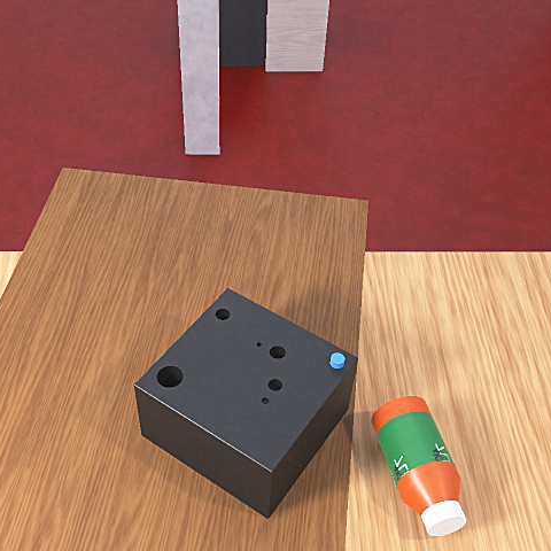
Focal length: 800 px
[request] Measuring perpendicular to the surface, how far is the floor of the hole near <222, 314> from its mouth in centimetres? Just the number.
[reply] 0.9
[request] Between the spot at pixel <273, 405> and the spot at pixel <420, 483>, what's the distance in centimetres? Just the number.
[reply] 12.4
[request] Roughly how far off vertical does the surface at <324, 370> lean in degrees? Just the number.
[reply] 89
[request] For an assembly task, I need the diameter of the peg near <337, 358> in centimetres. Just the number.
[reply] 1.1
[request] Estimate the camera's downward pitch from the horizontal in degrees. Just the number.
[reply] 47
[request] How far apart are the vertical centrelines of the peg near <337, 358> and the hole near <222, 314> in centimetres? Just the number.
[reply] 10.4
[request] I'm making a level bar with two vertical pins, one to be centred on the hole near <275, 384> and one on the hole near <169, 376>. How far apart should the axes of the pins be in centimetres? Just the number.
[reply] 8.3
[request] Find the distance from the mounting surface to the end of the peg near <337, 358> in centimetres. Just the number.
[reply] 0.6
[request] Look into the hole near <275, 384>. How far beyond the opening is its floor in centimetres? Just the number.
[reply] 0.7
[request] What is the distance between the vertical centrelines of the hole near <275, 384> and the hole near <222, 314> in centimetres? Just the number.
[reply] 8.3
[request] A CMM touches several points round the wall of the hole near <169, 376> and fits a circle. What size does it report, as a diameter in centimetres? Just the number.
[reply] 2.1
